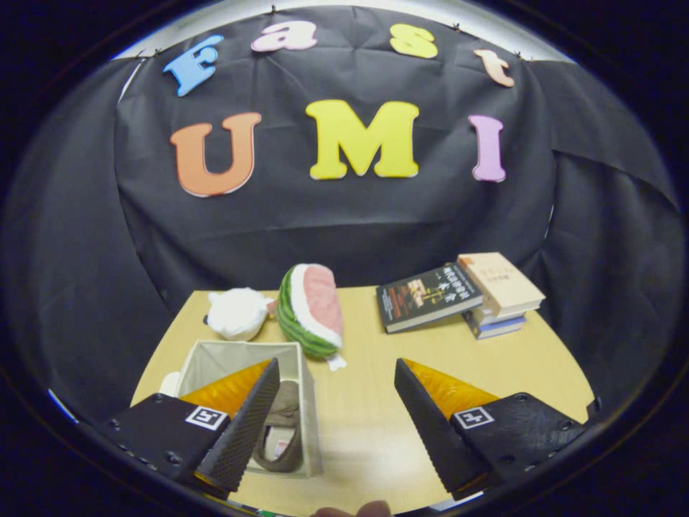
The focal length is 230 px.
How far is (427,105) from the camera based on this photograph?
0.569 meters

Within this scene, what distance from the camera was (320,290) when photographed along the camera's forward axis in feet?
1.747

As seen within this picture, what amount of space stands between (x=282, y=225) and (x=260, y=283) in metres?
0.274

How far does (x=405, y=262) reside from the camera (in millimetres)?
845

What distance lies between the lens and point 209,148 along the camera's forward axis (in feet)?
1.931

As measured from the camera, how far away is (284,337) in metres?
0.543

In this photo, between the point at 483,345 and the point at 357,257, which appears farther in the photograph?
the point at 357,257

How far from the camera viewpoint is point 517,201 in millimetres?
747

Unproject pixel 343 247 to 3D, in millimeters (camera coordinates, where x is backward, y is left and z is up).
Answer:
(-799, 4, 44)

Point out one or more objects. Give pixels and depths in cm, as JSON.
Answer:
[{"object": "light wooden desk", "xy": [374, 401], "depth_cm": 36.8}, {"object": "storage box", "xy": [303, 401], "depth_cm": 25.8}, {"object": "brown shoe", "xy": [283, 424], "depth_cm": 30.1}]

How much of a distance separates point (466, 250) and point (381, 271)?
0.368 m

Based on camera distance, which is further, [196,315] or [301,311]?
[196,315]

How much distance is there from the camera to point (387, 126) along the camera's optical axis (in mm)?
612

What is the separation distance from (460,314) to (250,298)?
0.586m

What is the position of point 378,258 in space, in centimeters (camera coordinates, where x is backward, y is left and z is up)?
(-82.8, -12.2, 0.2)

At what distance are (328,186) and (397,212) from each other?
251 millimetres

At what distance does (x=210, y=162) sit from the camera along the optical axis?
2.006 ft

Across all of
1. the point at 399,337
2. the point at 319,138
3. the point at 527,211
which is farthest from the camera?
the point at 527,211
